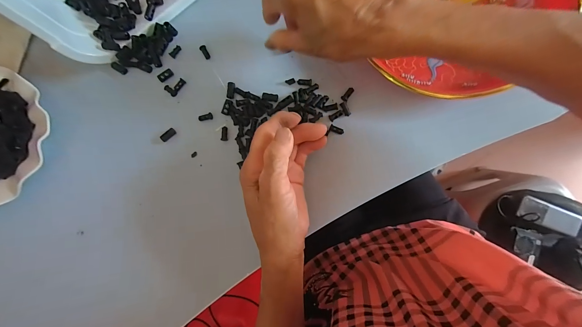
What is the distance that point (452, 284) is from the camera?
0.259 m

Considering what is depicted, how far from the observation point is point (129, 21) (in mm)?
313

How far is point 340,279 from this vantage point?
36.3 centimetres

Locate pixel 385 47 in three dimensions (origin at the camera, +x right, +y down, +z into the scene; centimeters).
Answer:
(7.2, -8.9, 19.8)

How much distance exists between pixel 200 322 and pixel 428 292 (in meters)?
0.454

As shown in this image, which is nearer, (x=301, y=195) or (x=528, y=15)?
(x=528, y=15)

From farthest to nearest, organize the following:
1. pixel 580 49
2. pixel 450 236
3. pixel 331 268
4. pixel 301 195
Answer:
pixel 331 268 > pixel 450 236 > pixel 301 195 > pixel 580 49

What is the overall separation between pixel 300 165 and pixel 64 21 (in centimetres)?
32.0

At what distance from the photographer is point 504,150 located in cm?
112.3

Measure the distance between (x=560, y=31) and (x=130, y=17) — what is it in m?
0.407

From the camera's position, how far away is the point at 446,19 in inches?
7.15

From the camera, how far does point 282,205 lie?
21.3cm

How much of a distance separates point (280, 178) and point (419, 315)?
17.5 cm

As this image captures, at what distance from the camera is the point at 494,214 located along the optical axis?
0.629 m

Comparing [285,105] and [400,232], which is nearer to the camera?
[285,105]

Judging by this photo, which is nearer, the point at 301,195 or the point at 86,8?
the point at 301,195

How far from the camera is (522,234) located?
0.578 meters

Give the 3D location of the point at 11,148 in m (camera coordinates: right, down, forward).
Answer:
(-0.334, -0.019, 0.308)

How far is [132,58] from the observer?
32.5 centimetres

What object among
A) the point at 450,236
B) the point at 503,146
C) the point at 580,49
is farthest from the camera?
the point at 503,146

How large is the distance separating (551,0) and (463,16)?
18.1 cm

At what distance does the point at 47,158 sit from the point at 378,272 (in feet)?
1.390

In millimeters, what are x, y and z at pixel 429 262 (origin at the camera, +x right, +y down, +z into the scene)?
(167, 119, 310)
